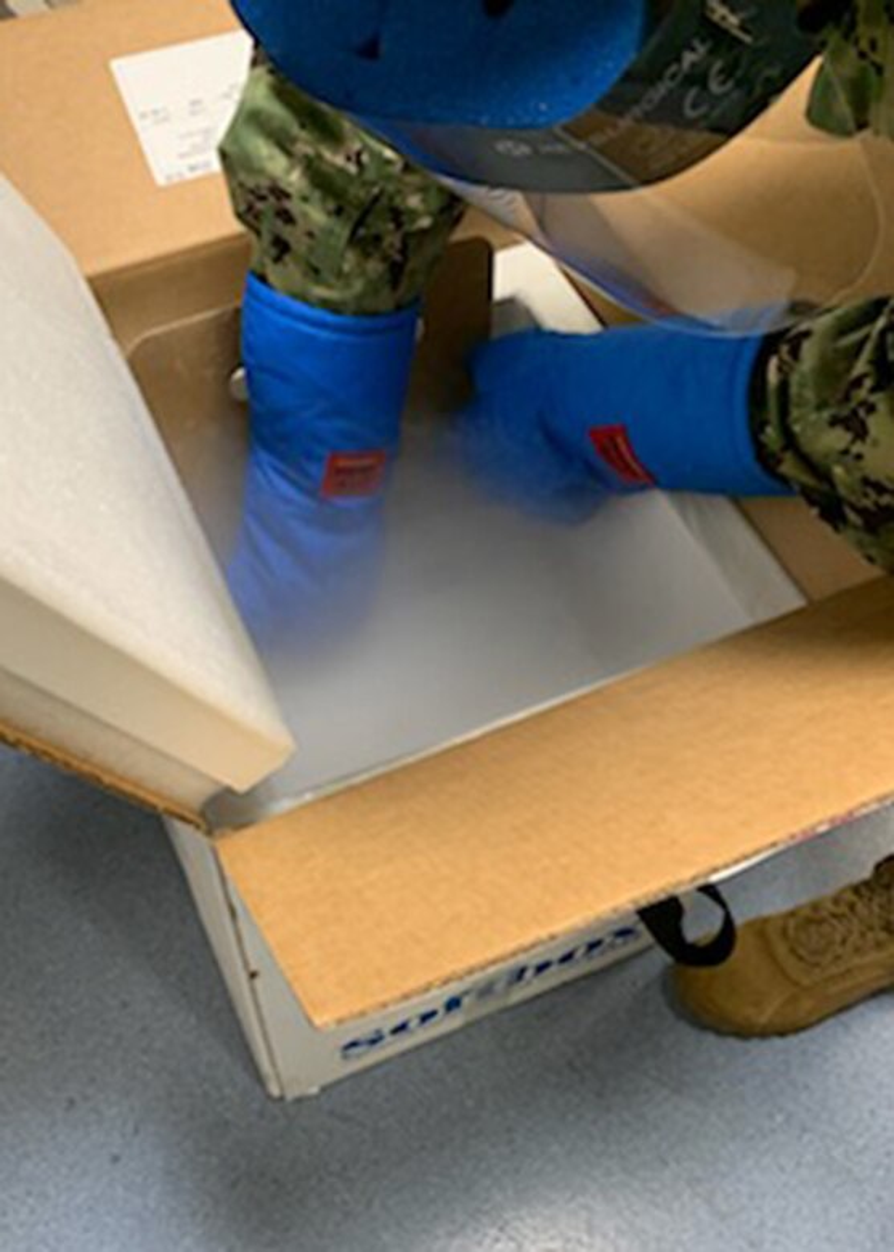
> Camera-to-camouflage uniform sleeve at pixel (331, 204) range? I need it in m. Format: JSON
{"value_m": 1.60}
> Find the distance between the blue cryogenic glove at pixel (315, 461) and the camera. I need it in m. Format: JSON
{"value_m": 1.80}
> The spot at pixel (292, 166) or the spot at pixel (416, 668): which one is farther away from the camera? Format: JSON
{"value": "spot at pixel (416, 668)"}
